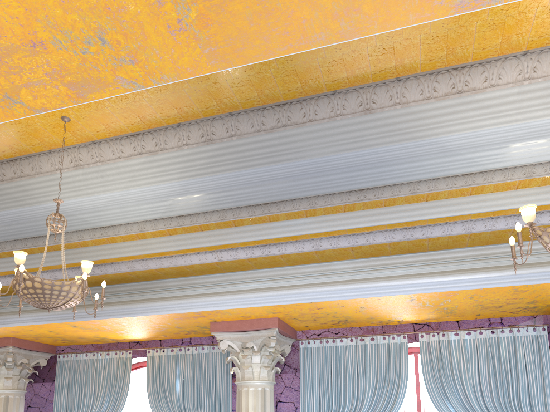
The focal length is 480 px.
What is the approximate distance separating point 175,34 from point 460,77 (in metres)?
3.44

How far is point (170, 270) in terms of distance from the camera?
647 centimetres

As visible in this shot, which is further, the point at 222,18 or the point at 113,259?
the point at 113,259

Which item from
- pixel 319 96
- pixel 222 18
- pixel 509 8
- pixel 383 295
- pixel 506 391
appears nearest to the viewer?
pixel 222 18

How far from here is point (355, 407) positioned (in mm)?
6684

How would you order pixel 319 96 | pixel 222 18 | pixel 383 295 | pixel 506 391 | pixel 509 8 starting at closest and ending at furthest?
pixel 222 18
pixel 509 8
pixel 319 96
pixel 383 295
pixel 506 391

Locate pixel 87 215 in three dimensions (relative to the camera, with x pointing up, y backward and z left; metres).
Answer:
(-0.13, -6.30, 2.40)

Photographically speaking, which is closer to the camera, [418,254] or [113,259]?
[418,254]

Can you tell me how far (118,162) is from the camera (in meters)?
5.79

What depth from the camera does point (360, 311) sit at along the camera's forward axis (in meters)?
6.32

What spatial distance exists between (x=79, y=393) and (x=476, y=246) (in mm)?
7070

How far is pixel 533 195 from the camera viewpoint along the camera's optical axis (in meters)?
4.98

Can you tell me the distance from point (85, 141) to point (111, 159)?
35cm

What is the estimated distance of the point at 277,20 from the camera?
6.63 feet

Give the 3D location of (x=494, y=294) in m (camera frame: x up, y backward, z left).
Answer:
(-1.02, -5.55, -2.60)

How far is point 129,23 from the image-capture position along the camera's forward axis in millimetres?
2035

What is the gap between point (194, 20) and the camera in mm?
2022

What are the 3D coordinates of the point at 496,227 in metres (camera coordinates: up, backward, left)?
(-0.23, -5.23, -2.38)

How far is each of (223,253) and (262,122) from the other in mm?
1673

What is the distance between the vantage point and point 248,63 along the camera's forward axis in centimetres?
222

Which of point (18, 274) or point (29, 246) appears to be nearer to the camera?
point (18, 274)

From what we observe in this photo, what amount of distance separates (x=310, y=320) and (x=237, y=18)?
5.38 m

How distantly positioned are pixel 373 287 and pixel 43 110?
4109 millimetres
